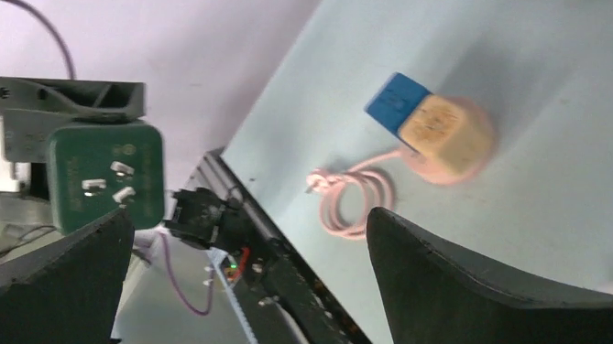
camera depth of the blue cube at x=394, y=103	44 cm
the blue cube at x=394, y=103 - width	6 cm
